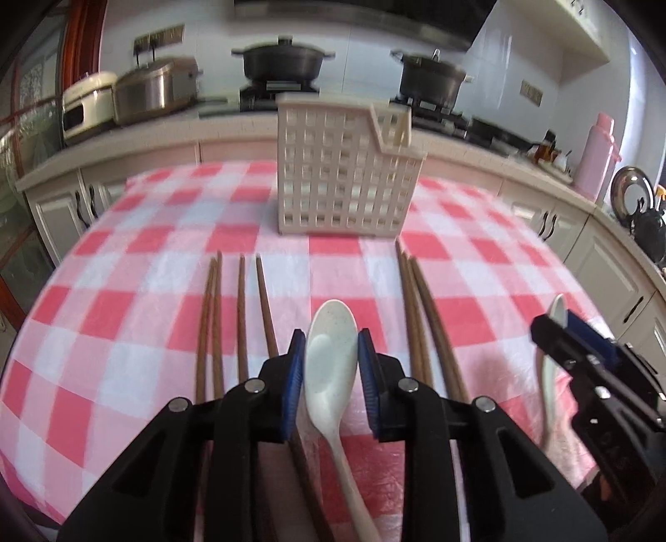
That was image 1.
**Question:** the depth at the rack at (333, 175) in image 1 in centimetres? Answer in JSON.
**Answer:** {"estimate_cm": 23.6}

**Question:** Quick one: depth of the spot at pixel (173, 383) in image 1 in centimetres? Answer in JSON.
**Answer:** {"estimate_cm": 14.1}

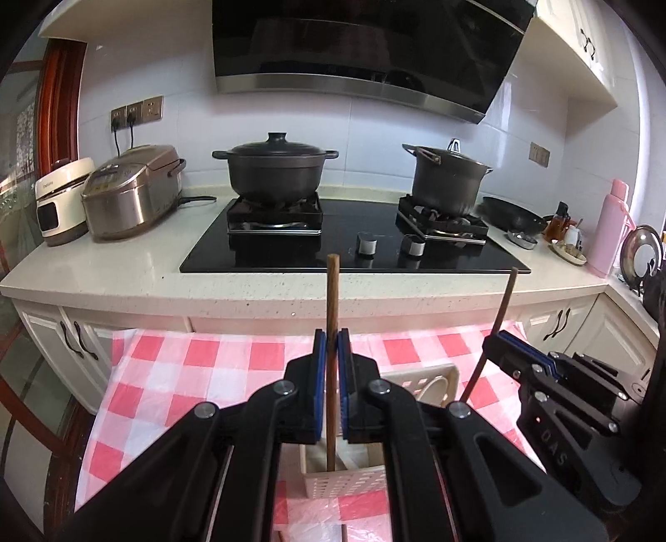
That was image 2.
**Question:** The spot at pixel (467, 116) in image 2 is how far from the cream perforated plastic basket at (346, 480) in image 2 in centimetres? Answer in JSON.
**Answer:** {"estimate_cm": 101.0}

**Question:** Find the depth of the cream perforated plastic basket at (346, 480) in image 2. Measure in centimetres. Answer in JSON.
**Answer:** {"estimate_cm": 13.9}

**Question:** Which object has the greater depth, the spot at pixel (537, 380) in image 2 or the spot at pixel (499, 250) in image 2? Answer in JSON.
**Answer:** {"estimate": "spot at pixel (499, 250) in image 2"}

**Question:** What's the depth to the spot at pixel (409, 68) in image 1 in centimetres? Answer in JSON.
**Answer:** {"estimate_cm": 56.1}

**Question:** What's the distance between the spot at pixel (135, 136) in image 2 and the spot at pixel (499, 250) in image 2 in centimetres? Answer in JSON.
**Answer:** {"estimate_cm": 128.8}

